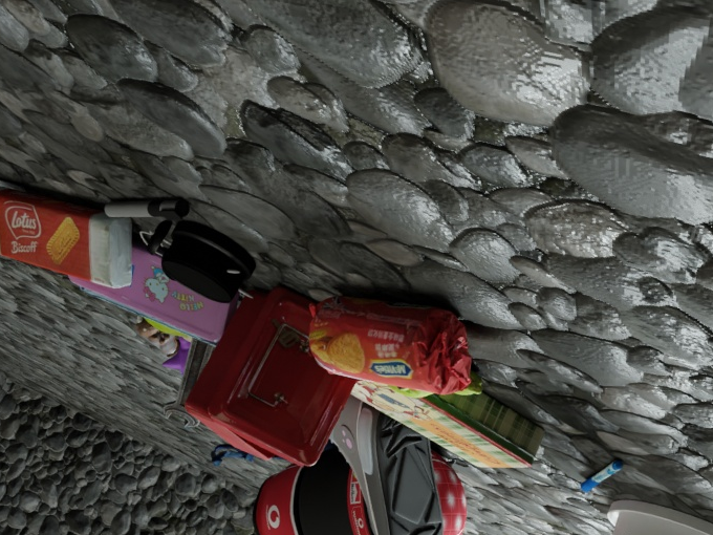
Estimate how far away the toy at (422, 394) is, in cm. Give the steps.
Opposite edges: (392, 391), (478, 370)
Actual size ≈ 8.4 cm
Size in the image = √((478 − 392)² + (391 − 370)²) = 89 px
Focal length ≈ 960 px
Distance = focal length × actual size / size in the image = 960 × 8.4 / 89 = 90.6 cm
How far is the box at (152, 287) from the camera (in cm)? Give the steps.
Opposite edges: (72, 278), (219, 340)
Actual size ≈ 18.2 cm
Size in the image = √((219 − 72)² + (340 − 278)²) = 160 px
Distance = focal length × actual size / size in the image = 960 × 18.2 / 160 = 109.2 cm
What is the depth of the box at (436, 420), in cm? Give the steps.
Opposite edges: (364, 381), (514, 467)
Actual size ≈ 18.5 cm
Size in the image = √((514 − 364)² + (467 − 381)²) = 173 px
Distance = focal length × actual size / size in the image = 960 × 18.5 / 173 = 102.7 cm
